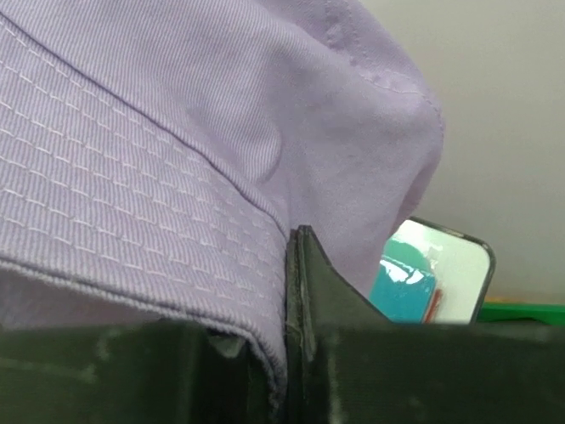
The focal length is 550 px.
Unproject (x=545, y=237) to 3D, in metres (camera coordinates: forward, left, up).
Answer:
(0.689, -0.332, -0.031)

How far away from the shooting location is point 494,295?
0.775 metres

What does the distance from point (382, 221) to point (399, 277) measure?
0.423 m

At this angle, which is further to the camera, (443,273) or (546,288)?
(546,288)

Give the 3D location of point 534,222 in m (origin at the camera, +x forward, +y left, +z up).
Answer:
(0.678, -0.314, -0.012)

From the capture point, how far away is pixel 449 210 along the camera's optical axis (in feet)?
2.302

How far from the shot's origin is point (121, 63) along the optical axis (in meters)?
0.112

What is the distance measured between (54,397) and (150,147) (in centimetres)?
7.9

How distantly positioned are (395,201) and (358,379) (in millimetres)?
141

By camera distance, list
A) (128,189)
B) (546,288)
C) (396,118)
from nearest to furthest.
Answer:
(128,189) → (396,118) → (546,288)

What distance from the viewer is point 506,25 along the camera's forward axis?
53.3cm

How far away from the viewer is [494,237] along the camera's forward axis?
71.0 centimetres

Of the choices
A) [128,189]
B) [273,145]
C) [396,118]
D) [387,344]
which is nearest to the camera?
[387,344]

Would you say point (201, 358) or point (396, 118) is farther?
point (396, 118)

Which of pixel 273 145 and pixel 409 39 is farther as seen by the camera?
pixel 409 39

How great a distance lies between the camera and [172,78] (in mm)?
118

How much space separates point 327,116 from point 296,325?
0.081 m

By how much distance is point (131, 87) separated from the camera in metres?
0.111

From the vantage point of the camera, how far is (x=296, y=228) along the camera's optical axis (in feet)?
0.458

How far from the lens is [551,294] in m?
0.748

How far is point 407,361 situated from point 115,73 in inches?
3.74

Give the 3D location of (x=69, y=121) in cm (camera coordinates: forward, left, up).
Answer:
(10.2, 4.0, 1.7)

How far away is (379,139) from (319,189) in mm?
25
